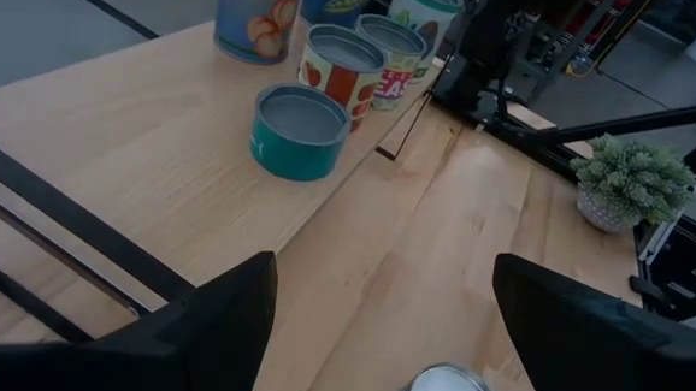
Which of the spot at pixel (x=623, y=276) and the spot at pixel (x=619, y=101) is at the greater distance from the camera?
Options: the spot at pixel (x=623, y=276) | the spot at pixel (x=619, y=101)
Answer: the spot at pixel (x=619, y=101)
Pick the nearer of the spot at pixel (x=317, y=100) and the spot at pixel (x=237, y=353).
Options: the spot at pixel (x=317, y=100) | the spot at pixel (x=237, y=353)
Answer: the spot at pixel (x=237, y=353)
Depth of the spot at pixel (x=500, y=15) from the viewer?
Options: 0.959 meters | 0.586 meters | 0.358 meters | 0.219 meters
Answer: 0.586 meters
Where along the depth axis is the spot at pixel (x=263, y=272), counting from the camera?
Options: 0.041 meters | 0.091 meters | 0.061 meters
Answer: 0.091 meters
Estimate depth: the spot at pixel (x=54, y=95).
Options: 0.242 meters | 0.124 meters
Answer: 0.242 meters
